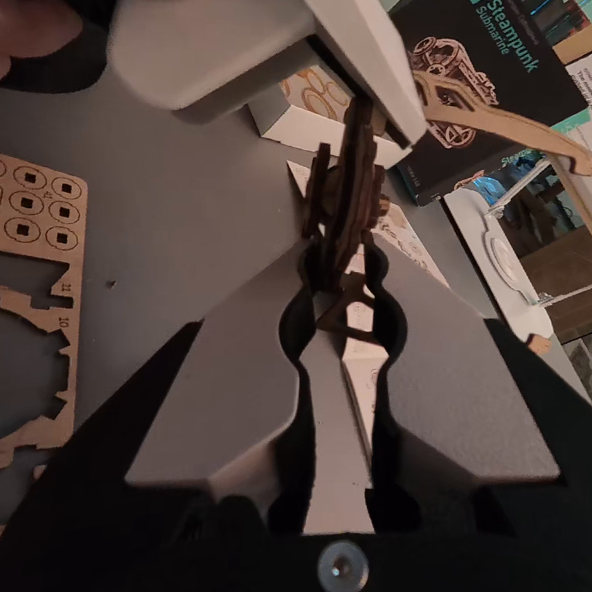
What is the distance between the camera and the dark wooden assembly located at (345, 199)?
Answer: roughly 11.0 centimetres
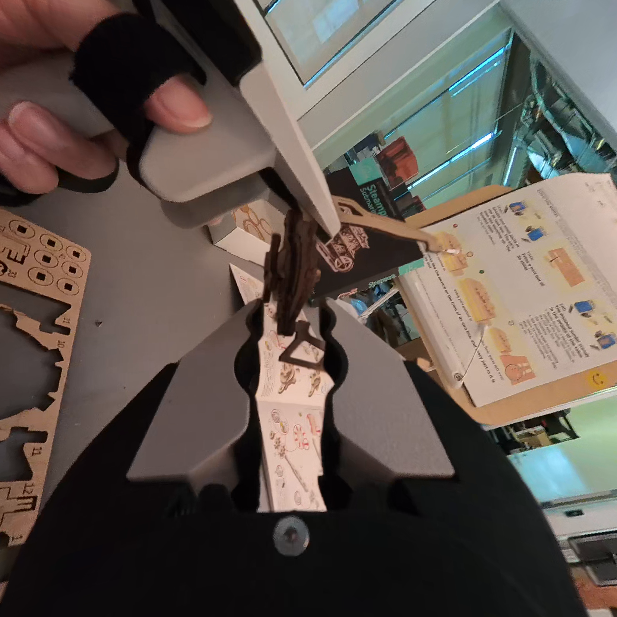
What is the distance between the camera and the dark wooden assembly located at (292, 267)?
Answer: roughly 12.2 centimetres
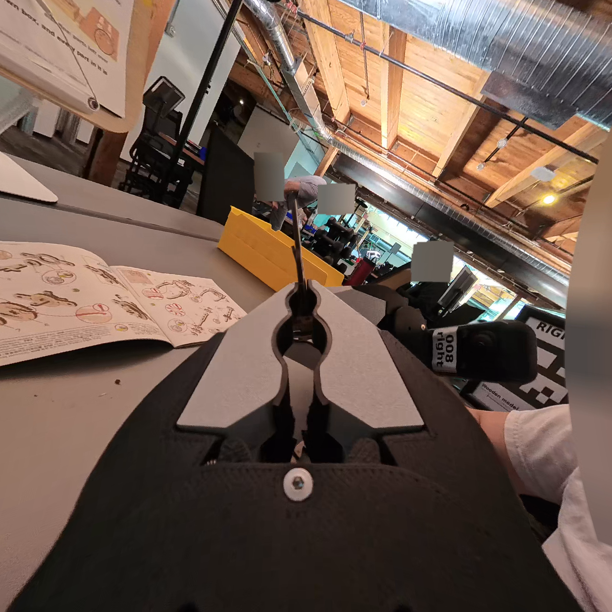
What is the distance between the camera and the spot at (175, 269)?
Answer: roughly 38.9 centimetres
